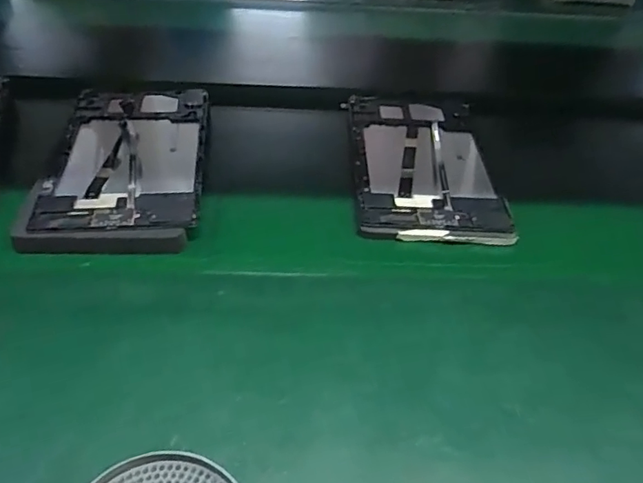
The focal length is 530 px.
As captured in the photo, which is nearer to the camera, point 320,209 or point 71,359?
point 71,359

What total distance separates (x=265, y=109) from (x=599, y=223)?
0.407m

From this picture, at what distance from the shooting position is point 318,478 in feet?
1.120

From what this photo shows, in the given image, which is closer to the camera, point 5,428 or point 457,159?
point 5,428

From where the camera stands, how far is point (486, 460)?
0.357 meters

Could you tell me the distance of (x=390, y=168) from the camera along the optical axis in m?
0.569

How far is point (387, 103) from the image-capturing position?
0.669 metres

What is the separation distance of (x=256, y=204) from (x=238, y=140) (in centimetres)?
12.7

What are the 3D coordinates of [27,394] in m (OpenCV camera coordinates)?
(-0.208, 0.108, 0.369)

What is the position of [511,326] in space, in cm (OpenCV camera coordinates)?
(15.5, 6.9, 44.1)

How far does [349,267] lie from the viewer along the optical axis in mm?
483

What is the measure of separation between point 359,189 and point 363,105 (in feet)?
0.535

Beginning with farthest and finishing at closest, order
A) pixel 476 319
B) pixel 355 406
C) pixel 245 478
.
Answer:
1. pixel 476 319
2. pixel 355 406
3. pixel 245 478

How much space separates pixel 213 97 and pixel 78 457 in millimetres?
473

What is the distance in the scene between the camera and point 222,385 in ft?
1.265

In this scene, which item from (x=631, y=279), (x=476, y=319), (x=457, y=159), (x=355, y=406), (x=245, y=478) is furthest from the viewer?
(x=457, y=159)

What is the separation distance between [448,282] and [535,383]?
0.111 metres

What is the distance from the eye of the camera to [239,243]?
19.41 inches

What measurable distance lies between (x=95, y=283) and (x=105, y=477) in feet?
0.574

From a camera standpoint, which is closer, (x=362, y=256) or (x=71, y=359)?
(x=71, y=359)

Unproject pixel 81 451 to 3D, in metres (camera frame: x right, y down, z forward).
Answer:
(-0.156, 0.137, 0.343)

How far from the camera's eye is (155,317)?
42.3 cm

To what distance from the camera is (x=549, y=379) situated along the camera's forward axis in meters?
0.406
